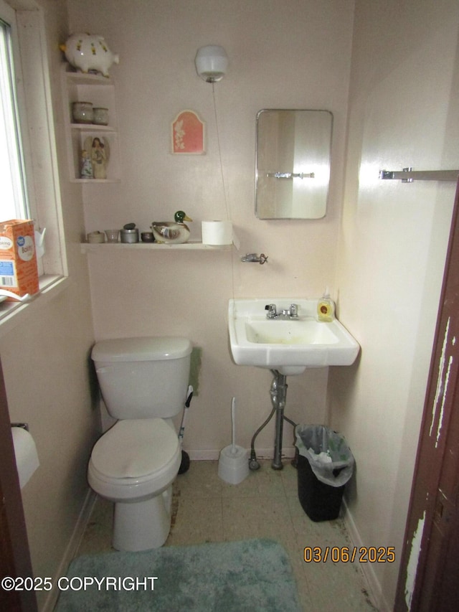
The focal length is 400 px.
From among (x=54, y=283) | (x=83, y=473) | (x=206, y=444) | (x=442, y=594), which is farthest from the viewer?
(x=206, y=444)

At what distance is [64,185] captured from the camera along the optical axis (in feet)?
5.36

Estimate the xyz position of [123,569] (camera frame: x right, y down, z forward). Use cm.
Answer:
(-43, 106, 162)

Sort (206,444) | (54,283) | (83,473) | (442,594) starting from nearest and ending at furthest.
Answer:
(442,594) → (54,283) → (83,473) → (206,444)

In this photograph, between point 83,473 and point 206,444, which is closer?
point 83,473

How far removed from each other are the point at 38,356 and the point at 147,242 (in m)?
0.73

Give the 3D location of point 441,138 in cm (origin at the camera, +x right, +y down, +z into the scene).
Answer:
(56, -44, 106)

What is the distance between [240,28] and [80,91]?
0.75 m

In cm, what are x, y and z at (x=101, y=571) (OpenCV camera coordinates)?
(-51, 106, 161)

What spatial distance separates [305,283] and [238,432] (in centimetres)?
92

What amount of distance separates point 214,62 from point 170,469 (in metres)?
1.66

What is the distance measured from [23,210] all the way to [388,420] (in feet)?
4.98

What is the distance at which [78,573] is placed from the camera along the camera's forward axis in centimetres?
159

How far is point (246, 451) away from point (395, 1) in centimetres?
202

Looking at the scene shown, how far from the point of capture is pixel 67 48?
5.11 ft

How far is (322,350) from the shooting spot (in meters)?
1.64

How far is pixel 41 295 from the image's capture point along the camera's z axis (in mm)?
1354

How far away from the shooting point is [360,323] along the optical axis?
1686 millimetres

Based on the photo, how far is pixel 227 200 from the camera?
1926mm

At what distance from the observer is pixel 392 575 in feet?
4.49

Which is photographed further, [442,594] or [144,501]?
[144,501]

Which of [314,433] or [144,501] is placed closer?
[144,501]

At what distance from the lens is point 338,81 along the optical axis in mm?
1812
